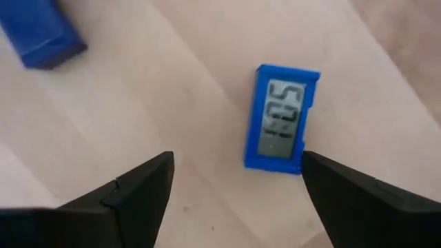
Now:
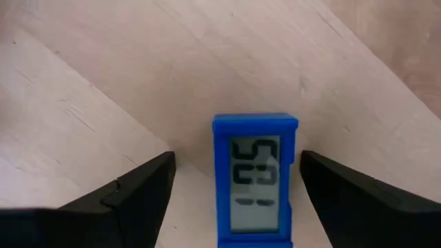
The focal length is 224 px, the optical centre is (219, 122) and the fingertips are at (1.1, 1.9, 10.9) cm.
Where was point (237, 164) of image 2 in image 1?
[270, 101]
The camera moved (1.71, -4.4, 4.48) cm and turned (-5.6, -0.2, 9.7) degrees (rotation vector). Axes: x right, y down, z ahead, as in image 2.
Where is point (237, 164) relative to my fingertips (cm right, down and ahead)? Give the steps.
Same point in image 1: (270, 101)
Lens distortion: small
Corrected for the turn = (270, 101) rotated by (5.6, 0.2, -9.7) degrees = (265, 70)
Parallax in y = 70 - 164 = -94 px
Pixels from centre = 70 - 122 = -52 px
Depth = (focal length · move down - pixels from centre · move ahead) / parallax = (224 · (-4.4) - (-52) · 4.48) / (-94) = (-985.6 - (-232.96)) / (-94) = -752.64 / (-94) = 8.0 cm
Right of the camera = (x - centre x) · depth / focal length = (237 - 219) · 8.0 / 224 = 0.6 cm
Down from the camera = (y - centre y) · depth / focal length = (164 - 122) · 8.0 / 224 = 1.5 cm
From the fingertips = (right, down, depth) - fingertips = (0.6, 1.5, 8.0) - (1.1, 1.9, 10.9) = (-0.5, -0.4, -2.9) cm
Between the fingers? maybe
